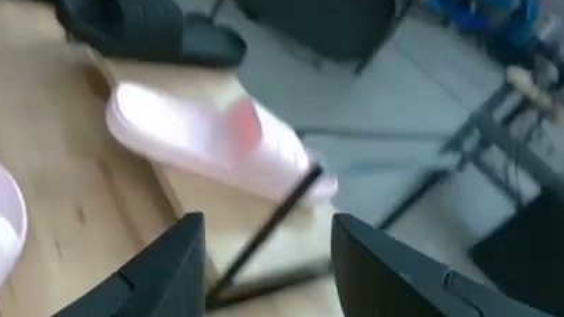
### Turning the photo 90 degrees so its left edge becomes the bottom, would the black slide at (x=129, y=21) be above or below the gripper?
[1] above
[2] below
[2]

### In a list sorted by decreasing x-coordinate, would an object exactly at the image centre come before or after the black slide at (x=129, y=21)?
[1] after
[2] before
[2]

